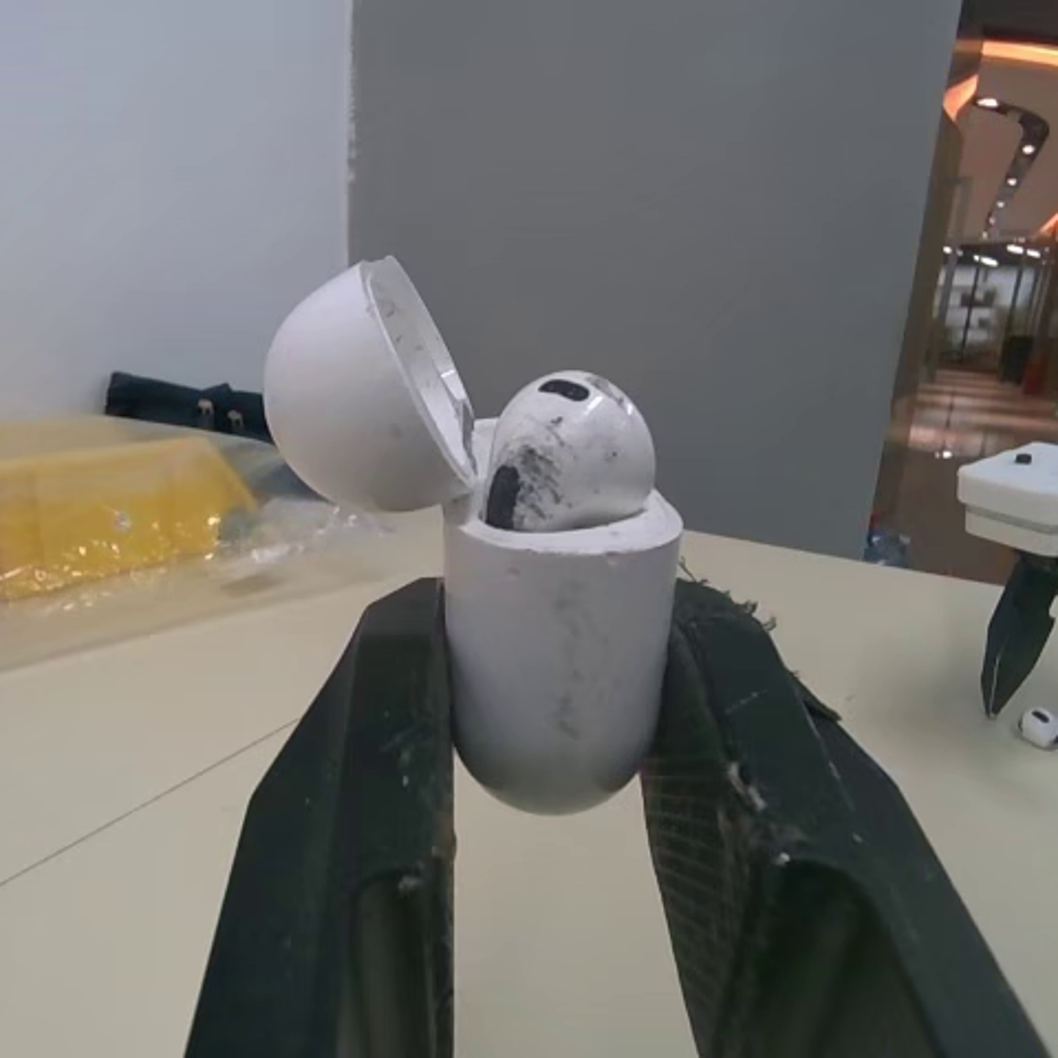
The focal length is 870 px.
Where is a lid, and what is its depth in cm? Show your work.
Position in the image: (366, 397)
Endpoints: (319, 289), (407, 510)
Size in the image = √((407 - 319)² + (510 - 289)²) = 238 px
Actual size ≈ 2.1 cm
Distance from the camera = focal length · actual size / size in the image = 870 · 2.1 / 238 = 7.7 cm
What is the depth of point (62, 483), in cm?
47.3
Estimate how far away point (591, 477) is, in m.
0.071
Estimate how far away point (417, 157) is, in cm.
85.5
